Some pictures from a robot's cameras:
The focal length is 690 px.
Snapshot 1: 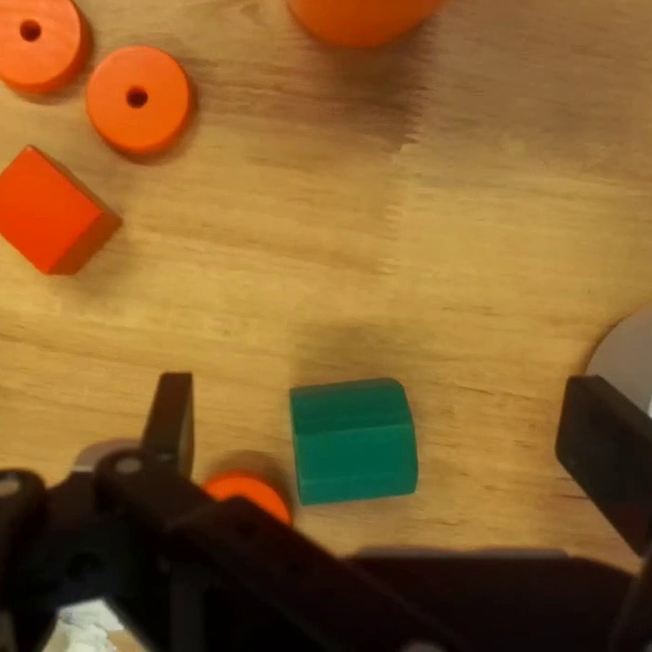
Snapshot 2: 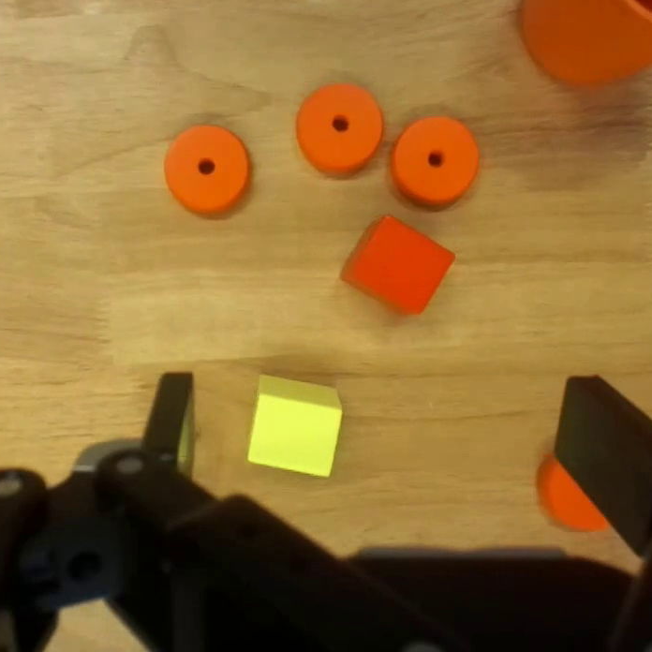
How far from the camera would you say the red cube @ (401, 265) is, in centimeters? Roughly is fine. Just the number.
27
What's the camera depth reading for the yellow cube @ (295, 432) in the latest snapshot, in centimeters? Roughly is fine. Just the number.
27
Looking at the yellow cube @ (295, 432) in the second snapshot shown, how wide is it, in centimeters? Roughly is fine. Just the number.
4
